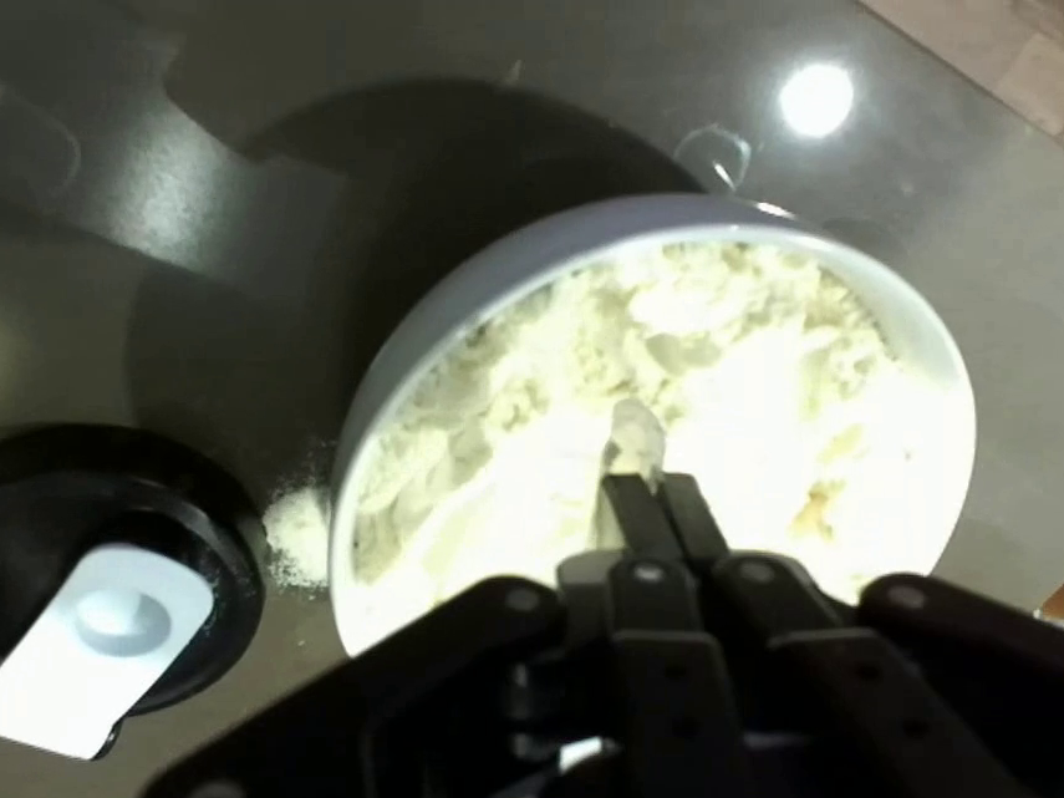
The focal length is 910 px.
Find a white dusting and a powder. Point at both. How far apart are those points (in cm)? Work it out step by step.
White dusting: at (294, 518), depth ≈ 28.0 cm
Powder: at (714, 331), depth ≈ 20.2 cm
Difference in the image plane ≈ 12.0 cm
Depth difference = 28.0 - 20.2 = 7.8 cm
Straight-line distance = √(difference in the image plane² + depth difference²) = √(12.0² + 7.8²) = 14.3 cm
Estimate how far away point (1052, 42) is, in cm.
118.8
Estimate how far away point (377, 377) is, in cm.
20.2
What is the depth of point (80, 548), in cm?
22.6
